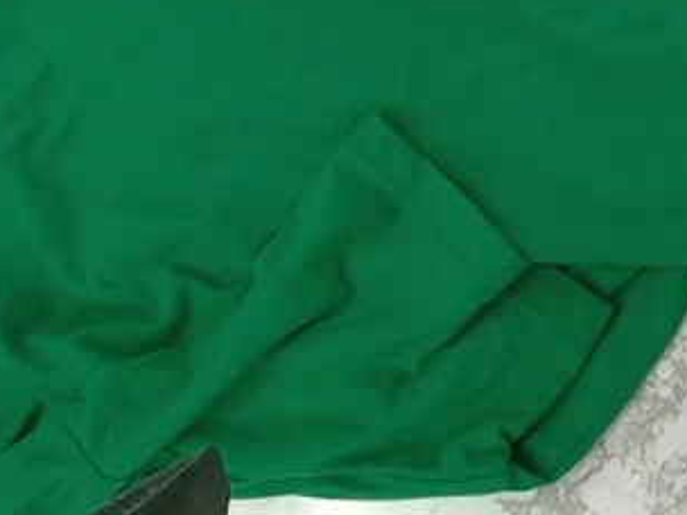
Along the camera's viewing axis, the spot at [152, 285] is 37.8 cm out.
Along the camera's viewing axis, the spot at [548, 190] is 33.3 cm out.
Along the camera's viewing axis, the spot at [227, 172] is 37.9 cm out.
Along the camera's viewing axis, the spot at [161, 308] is 37.4 cm out.
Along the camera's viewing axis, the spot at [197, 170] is 38.4 cm out.
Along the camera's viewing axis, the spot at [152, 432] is 34.2 cm out.
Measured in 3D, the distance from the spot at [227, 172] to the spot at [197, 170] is 1.3 cm.
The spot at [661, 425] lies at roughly 30.5 cm from the camera.
